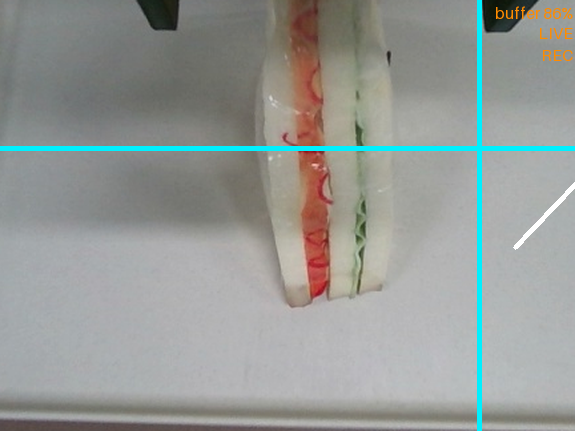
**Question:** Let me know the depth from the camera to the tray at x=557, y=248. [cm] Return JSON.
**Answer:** {"estimate_cm": 25.3}

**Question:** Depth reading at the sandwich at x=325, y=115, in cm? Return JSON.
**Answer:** {"estimate_cm": 18.5}

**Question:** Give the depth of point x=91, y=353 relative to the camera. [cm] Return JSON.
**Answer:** {"estimate_cm": 24.2}

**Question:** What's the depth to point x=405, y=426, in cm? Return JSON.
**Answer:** {"estimate_cm": 23.4}

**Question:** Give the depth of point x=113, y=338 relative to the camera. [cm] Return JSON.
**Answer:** {"estimate_cm": 24.3}

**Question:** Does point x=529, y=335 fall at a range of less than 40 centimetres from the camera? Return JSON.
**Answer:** {"estimate": true}

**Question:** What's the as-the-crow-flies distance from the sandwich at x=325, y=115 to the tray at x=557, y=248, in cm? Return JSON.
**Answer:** {"estimate_cm": 14.7}

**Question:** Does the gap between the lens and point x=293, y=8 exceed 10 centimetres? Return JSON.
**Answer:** {"estimate": true}

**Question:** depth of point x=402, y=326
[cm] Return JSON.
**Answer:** {"estimate_cm": 24.5}

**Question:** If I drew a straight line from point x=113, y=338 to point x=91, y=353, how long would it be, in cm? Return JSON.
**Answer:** {"estimate_cm": 1.2}

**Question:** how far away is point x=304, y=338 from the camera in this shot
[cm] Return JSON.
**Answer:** {"estimate_cm": 24.4}

